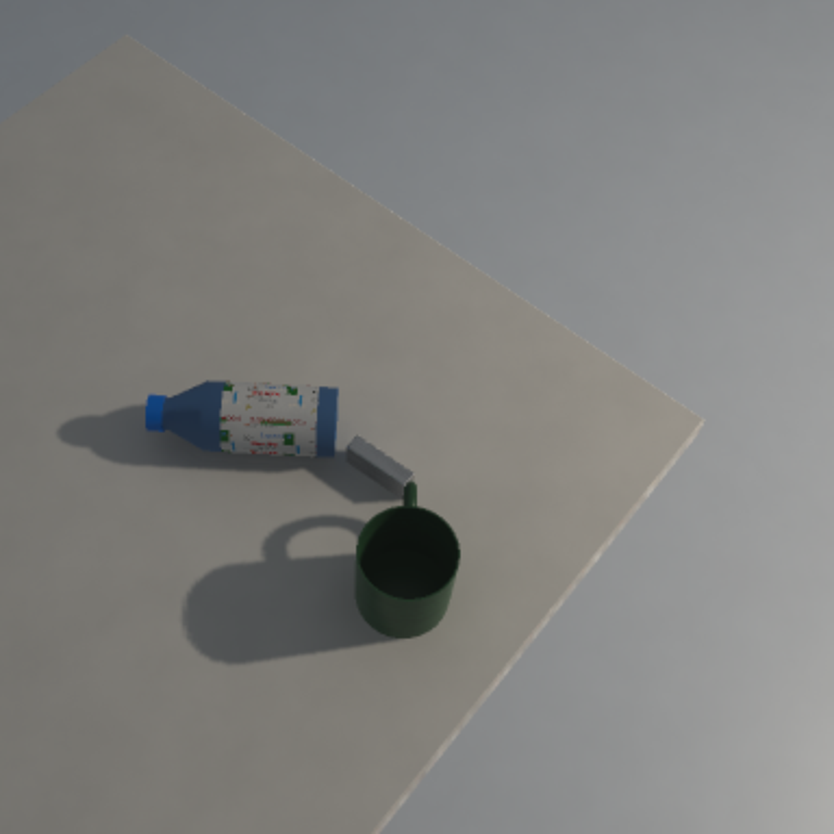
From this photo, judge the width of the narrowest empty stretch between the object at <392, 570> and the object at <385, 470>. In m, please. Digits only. 0.013
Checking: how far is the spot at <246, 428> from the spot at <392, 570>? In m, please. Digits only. 0.161
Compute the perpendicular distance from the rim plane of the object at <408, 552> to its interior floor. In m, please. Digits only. 0.075
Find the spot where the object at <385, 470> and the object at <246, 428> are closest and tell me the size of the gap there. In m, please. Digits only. 0.009
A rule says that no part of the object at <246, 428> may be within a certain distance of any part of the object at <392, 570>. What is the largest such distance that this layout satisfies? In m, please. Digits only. 0.068
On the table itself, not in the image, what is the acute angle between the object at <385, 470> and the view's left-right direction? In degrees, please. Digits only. 36
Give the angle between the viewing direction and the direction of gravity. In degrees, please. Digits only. 31
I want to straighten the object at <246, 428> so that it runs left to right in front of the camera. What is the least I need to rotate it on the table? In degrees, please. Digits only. 1
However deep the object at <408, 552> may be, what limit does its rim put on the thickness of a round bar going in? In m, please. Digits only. 0.073
